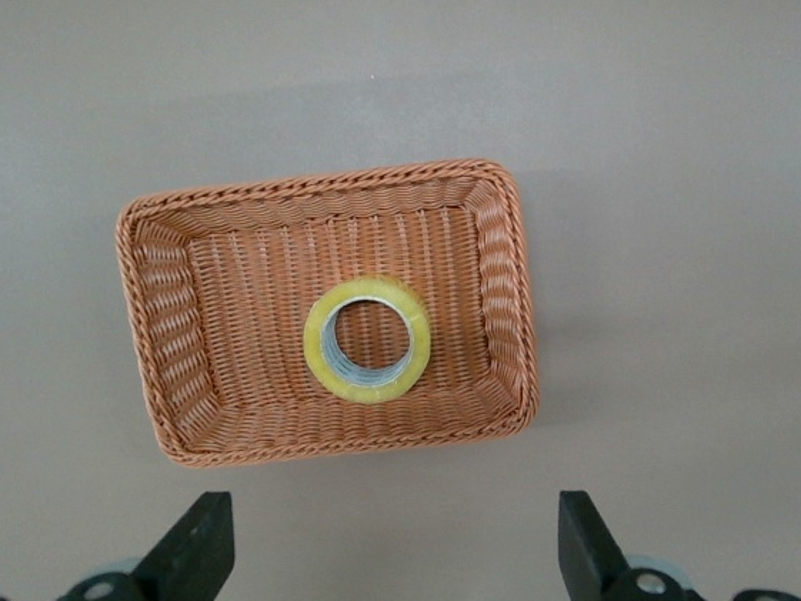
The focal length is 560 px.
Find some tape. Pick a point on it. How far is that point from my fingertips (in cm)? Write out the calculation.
Where the fingertips would meet: pixel (398, 503), depth ≈ 16.4 cm
Tape: pixel (314, 346), depth ≈ 48.1 cm
Ahead = object depth - fingertip depth = 48.1 - 16.4 = 31.7 cm
Right of the fingertips ≈ -9.2 cm
Down from the fingertips ≈ -1.7 cm
Straight-line distance = √(ahead² + right² + down²) = √(31.7² + (-9.2)² + (-1.7)²) = 33.1 cm
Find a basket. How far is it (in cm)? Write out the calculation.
Position in the image: (330, 184)
Opposite edges: (134, 337), (530, 292)
Apparent size = √((530 - 134)² + (337 - 292)²) = 399 px
Actual size ≈ 34.2 cm
Depth = focal length × actual size / apparent size = 560 × 34.2 / 399 = 48.0 cm
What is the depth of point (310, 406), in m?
0.538
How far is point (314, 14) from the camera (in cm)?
49.5
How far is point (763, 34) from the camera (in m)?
0.501
